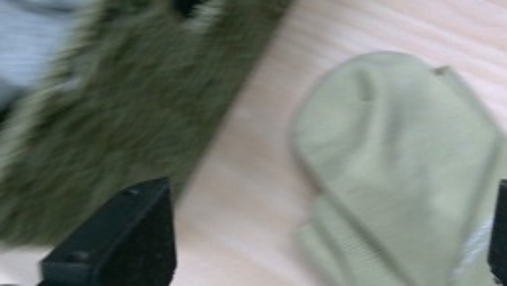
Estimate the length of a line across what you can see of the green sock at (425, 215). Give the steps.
True span ≈ 12.5 cm
Opposite edges: (306, 100), (492, 279)
Span in pixels = √((492 - 306)² + (279 - 100)²) = 258 px
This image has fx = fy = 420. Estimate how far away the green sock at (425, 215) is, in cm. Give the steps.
Distance from the camera = focal length · true span / span in pixels = 420 · 12.5 / 258 = 20.3 cm
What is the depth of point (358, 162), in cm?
21.3
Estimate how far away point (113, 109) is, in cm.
13.7
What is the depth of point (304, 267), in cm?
20.8
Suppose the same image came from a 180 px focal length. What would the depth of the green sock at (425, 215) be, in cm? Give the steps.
Distance from the camera = focal length · true span / span in pixels = 180 · 12.5 / 258 = 8.7 cm
